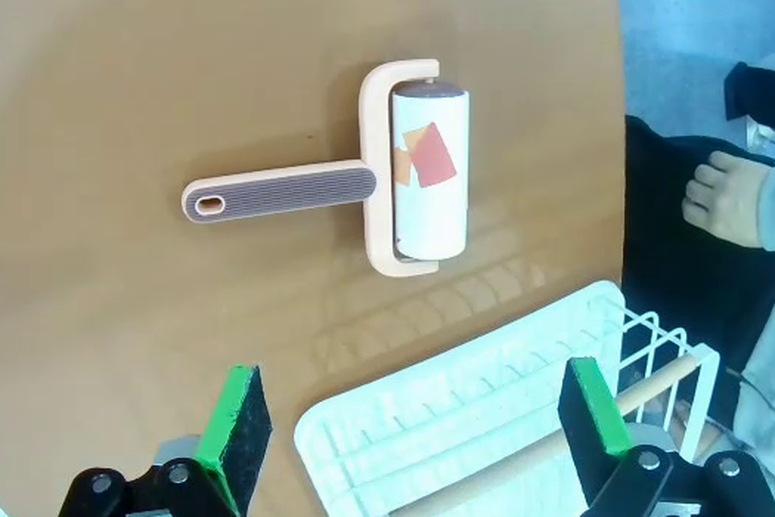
### Would you mind estimating how wide the roll is? Answer in a sentence.
The real-world width of the roll is close to 42 millimetres.

### Can you tell how far the roll is from the camera? Answer in a sentence.
Measured from the camera, the roll is 282 millimetres away.

### How long would the roll be if I held it up to a ruler? Answer in a sentence.
Tip to tip, the roll measures about 105 millimetres.

